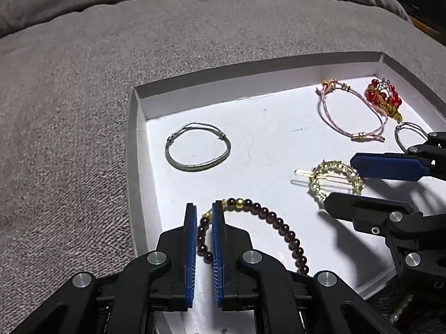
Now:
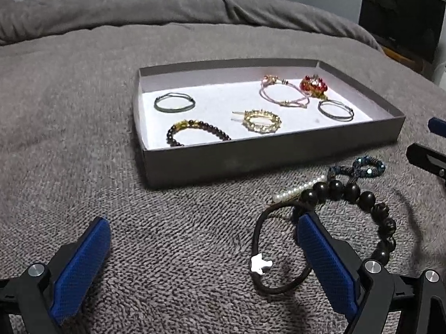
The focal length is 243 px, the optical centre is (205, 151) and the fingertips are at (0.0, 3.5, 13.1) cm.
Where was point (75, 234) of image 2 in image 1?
out of view
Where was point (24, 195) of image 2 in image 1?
out of view
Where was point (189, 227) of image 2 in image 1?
out of view
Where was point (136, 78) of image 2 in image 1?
[133, 99]
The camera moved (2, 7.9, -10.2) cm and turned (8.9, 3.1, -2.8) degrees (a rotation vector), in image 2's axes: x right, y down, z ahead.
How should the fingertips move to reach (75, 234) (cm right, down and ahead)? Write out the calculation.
In image 1: out of view, so can't triangulate
Depth by eye: about 12.2 cm
Right of the camera: about -7.6 cm
Down from the camera: about 4.8 cm
From the fingertips = (right, down, depth) - fingertips = (-7.6, 4.8, 12.2) - (0.0, 3.5, 13.1) = (-7.6, 1.3, -0.9) cm
Would the fingertips close on that exact spot? no
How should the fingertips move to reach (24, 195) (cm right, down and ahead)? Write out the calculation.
In image 1: out of view, so can't triangulate
Depth by eye: about 14.5 cm
Right of the camera: about -13.7 cm
Down from the camera: about 3.3 cm
From the fingertips = (right, down, depth) - fingertips = (-13.7, 3.3, 14.5) - (0.0, 3.5, 13.1) = (-13.7, -0.2, 1.4) cm
Would the fingertips close on that exact spot? no
